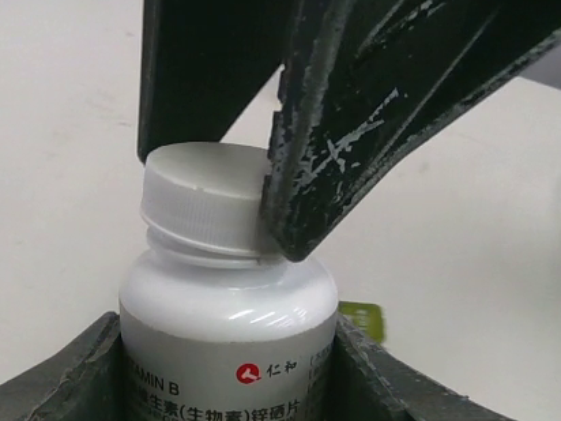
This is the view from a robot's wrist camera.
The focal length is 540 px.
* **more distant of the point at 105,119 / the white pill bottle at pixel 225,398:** the point at 105,119
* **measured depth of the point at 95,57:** 531 millimetres
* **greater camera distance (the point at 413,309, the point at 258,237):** the point at 413,309
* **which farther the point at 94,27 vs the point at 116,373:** the point at 94,27
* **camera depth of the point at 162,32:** 114 millimetres
